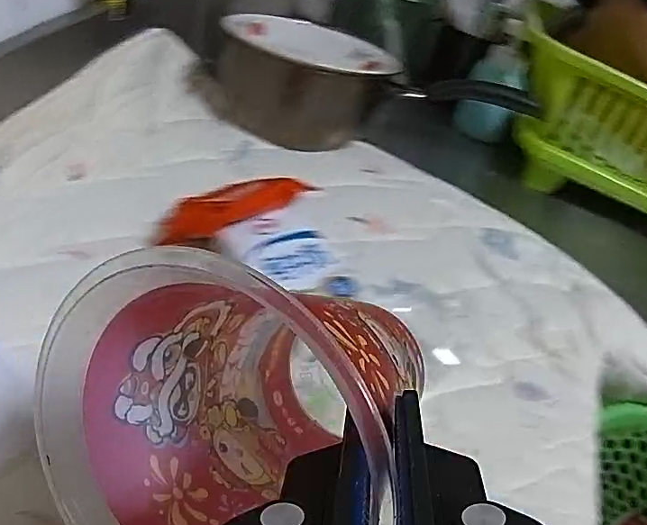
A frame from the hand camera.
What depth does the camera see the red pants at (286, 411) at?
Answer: I don't see the red pants anywhere in the frame.
Give a pixel on a steel pot, and its distance along the optical axis in m.
Answer: (297, 82), 0.500 m
Is a white packet in the frame?
Answer: Yes
